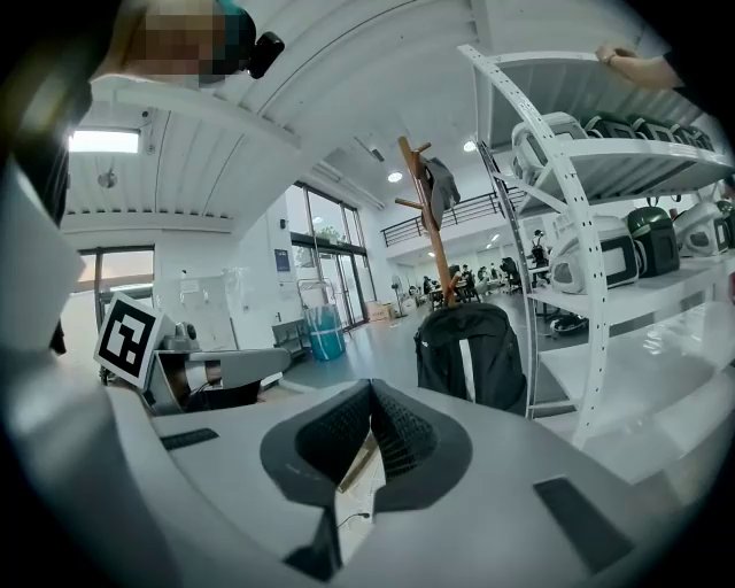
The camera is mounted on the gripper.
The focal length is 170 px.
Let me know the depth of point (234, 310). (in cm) 200.2 cm.
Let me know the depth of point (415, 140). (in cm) 355.8 cm.
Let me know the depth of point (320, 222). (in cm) 463.3 cm.
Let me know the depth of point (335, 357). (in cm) 281.7 cm.
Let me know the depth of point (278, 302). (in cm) 296.4 cm.
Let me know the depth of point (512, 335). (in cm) 34.6 cm.
